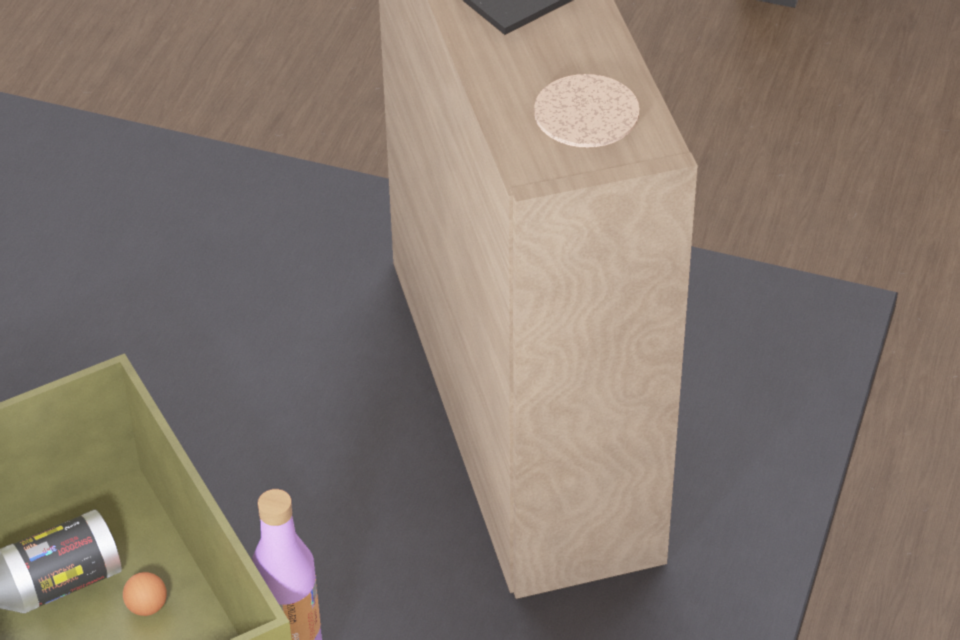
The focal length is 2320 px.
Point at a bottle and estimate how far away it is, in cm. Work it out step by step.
Pixel: (287, 566)
Endpoints: (262, 577), (312, 558)
Apparent span = sqrt((312 - 262)^2 + (577 - 558)^2) = 53 px
Real span: about 5.0 cm
Depth = focal length * real span / apparent span = 2320 * 5.0 / 53 = 218.9 cm
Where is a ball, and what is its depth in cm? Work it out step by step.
Pixel: (144, 594)
Endpoints: (125, 603), (163, 584)
Apparent span = sqrt((163 - 125)^2 + (603 - 584)^2) = 42 px
Real span: about 4.1 cm
Depth = focal length * real span / apparent span = 2320 * 4.1 / 42 = 226.5 cm
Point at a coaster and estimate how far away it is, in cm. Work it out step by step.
Pixel: (586, 110)
Endpoints: (534, 110), (638, 110)
Apparent span = 638 - 534 = 104 px
Real span: about 9.0 cm
Depth = focal length * real span / apparent span = 2320 * 9.0 / 104 = 200.8 cm
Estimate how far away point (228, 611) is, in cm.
229.7
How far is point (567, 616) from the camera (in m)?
2.310
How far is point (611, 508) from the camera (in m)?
2.262
